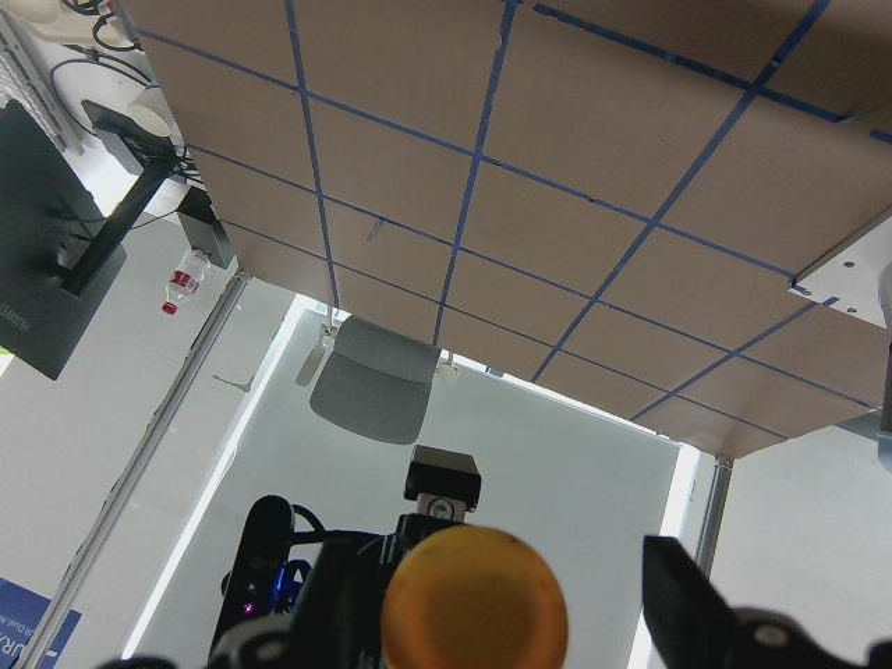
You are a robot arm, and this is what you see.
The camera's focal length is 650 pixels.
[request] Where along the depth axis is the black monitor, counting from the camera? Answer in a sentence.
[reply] The camera's distance to the black monitor comes out to 1.15 metres.
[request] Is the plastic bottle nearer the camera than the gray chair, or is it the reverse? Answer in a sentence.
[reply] Comparing the plastic bottle and the gray chair, the smaller distance from the camera belongs to the plastic bottle.
